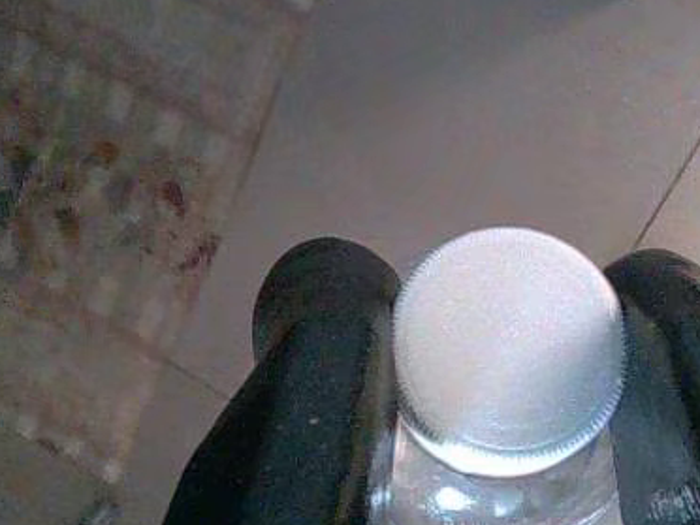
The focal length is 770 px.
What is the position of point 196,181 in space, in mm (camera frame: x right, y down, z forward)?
(-145, -78, 762)

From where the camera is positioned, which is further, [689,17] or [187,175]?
[187,175]

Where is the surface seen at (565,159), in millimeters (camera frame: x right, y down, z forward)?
(188, -90, 649)

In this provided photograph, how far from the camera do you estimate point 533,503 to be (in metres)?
0.102

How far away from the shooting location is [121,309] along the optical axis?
2.654 ft

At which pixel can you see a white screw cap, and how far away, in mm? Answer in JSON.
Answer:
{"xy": [507, 349], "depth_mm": 87}

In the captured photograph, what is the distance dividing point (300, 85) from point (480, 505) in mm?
647

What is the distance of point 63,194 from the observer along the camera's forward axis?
80.8 cm

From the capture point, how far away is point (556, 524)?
106 millimetres

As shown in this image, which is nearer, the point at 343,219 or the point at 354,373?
the point at 354,373

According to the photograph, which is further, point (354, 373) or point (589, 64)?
point (589, 64)

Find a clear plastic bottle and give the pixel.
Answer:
(499, 475)

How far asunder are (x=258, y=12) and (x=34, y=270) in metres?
0.354

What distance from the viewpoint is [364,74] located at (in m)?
0.695

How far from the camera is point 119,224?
2.606ft

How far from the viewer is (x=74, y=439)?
2.788 ft

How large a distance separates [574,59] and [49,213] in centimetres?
53.8

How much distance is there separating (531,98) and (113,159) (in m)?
0.411

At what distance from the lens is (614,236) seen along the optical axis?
0.646m
